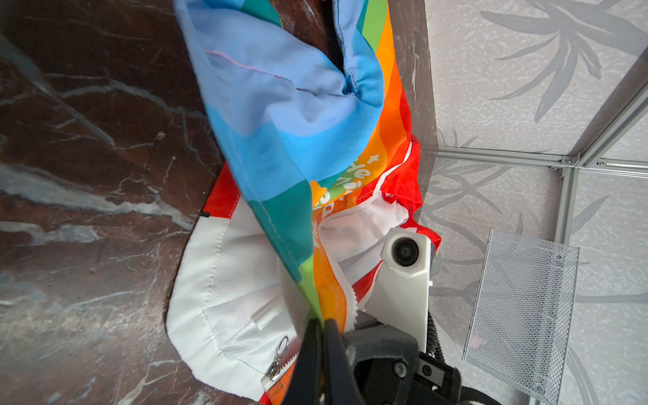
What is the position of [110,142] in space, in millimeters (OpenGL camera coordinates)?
(-103, 27, -110)

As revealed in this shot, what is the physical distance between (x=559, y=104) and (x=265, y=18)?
2.439 ft

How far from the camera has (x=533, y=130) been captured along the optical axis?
0.653 m

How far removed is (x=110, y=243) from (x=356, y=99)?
0.204 meters

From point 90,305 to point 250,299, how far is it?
9.6 centimetres

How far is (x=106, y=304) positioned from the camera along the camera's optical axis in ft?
0.396

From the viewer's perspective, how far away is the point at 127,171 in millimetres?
117

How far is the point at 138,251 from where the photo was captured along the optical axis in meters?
0.128

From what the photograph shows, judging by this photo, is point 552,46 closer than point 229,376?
No

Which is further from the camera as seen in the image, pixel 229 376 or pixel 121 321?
pixel 229 376

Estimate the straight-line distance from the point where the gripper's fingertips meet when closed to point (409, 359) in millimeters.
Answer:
68

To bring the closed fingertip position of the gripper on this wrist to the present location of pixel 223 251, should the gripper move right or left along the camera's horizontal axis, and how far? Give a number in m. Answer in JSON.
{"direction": "left", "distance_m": 0.072}

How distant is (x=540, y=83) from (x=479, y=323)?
59.9 cm

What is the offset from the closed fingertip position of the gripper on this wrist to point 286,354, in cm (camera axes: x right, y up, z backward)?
(-4.1, -11.2, -16.5)

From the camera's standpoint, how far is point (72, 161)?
0.101 metres

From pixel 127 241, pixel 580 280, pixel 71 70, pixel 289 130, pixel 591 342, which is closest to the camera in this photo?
pixel 71 70

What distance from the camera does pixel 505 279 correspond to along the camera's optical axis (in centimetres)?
67.0

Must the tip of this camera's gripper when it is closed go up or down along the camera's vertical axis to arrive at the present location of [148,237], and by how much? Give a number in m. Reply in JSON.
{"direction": "up", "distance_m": 0.032}

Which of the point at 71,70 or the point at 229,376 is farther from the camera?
the point at 229,376

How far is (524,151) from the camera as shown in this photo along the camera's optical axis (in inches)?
28.87

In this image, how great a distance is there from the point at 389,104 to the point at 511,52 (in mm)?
389

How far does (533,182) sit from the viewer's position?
2.371 ft

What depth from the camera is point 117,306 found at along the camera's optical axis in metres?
0.125

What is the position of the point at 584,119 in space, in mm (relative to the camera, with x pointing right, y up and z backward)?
(652, 192, -566)

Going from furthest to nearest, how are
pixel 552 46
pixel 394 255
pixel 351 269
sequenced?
1. pixel 552 46
2. pixel 351 269
3. pixel 394 255

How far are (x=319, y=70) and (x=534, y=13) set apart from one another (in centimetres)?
50.2

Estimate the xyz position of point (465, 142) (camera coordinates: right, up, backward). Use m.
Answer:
(0.501, 0.195, -0.799)
